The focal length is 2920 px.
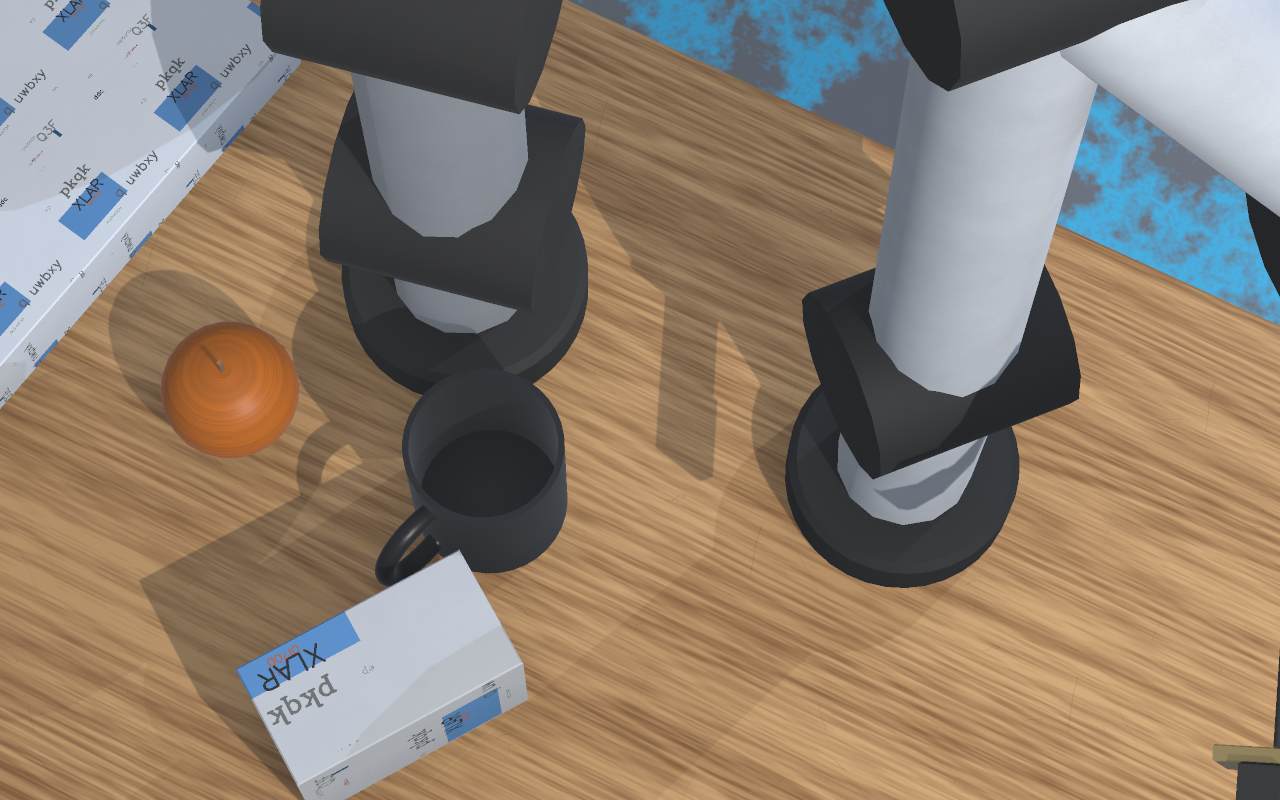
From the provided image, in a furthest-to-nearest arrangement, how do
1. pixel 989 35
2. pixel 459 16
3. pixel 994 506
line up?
pixel 994 506 > pixel 459 16 > pixel 989 35

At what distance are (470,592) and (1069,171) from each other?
0.415m

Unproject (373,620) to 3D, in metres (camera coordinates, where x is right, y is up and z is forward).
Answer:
(-0.124, -0.102, 1.355)

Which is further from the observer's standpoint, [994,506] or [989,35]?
[994,506]

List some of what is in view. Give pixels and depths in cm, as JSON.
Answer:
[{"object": "box", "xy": [386, 681], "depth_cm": 134.6}]

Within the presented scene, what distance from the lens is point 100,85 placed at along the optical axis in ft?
4.862

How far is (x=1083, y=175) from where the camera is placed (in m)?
2.212

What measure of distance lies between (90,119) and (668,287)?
0.305 meters

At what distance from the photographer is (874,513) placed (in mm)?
1412

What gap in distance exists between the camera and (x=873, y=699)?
1425 mm

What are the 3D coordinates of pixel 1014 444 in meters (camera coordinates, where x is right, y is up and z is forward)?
(0.184, -0.022, 1.433)

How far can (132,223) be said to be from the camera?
4.813 ft

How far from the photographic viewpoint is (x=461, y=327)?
143.9 cm

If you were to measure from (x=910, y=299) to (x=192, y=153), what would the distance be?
47.0 cm

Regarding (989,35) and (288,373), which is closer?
(989,35)

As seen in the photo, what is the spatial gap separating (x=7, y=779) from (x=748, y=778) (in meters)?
0.358

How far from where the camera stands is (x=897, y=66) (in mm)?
2239

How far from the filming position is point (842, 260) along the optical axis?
1.498m
